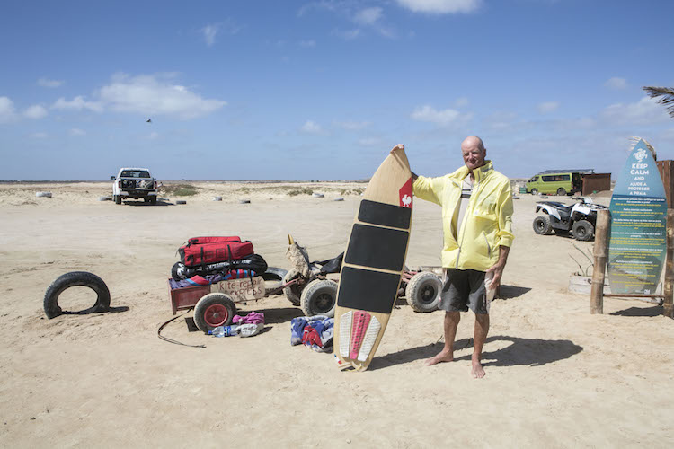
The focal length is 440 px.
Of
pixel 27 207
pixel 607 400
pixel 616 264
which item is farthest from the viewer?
pixel 27 207

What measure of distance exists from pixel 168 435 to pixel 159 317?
3.12 m

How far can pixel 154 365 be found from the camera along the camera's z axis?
446cm

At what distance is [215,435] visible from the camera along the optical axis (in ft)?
10.6

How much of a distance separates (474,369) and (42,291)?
6.92 meters

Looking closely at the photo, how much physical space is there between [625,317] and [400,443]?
413 centimetres

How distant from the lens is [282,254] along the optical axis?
1098cm

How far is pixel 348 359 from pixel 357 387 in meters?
0.45

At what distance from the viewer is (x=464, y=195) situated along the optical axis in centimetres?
415

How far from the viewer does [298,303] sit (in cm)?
666

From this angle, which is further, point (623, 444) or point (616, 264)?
point (616, 264)

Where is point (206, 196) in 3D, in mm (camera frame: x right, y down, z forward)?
(-9421, -2040, 31516)

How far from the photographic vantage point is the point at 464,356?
180 inches

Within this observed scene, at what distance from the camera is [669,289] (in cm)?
549

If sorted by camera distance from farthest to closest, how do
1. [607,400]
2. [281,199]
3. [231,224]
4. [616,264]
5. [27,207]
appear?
[281,199], [27,207], [231,224], [616,264], [607,400]

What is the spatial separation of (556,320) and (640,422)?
2.53 meters

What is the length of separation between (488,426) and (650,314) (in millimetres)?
3894

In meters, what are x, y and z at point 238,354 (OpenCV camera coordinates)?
(-1.08, 1.42, 4.79)

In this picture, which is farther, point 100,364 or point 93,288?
point 93,288

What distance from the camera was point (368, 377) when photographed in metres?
4.15

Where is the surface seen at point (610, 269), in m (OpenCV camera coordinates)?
(3.63, 0.60, 5.81)

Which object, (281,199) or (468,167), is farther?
(281,199)

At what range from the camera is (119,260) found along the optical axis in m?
9.91
